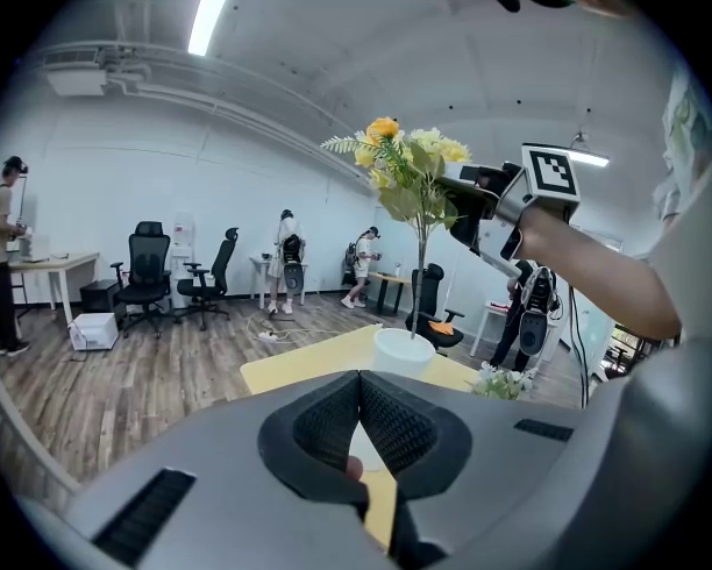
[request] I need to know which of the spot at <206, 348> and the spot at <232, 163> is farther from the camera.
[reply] spot at <232, 163>
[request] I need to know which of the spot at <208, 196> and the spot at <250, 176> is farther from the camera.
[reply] spot at <250, 176>
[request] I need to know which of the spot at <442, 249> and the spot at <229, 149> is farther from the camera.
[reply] spot at <442, 249>
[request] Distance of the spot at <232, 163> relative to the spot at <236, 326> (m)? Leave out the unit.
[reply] 2.68
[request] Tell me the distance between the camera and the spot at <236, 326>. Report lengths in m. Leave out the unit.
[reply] 2.03
